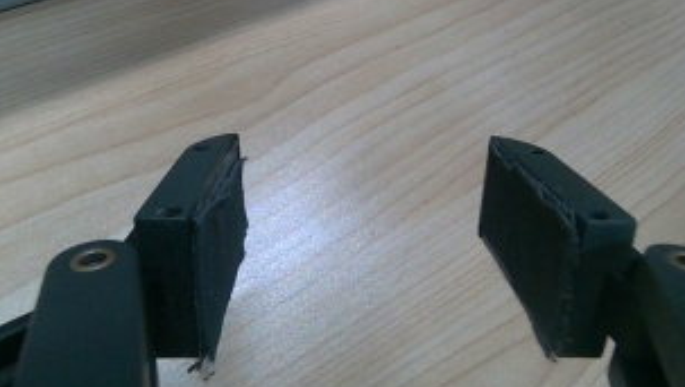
The range from the camera to the surface at (x=206, y=157) is 3.9 inches.
The 3D distance between the surface at (x=281, y=286) and the surface at (x=591, y=220) comes to 3.7 inches.
Measured from the camera, the closer of the surface at (x=672, y=202) and the surface at (x=19, y=338) is the surface at (x=19, y=338).
The scene depth at the surface at (x=591, y=220) is 3.1 inches.
Measured from the camera, the farther of the surface at (x=322, y=342) and the surface at (x=539, y=78) is the surface at (x=539, y=78).
Looking through the camera, the surface at (x=281, y=286) is about 5.9 inches away.
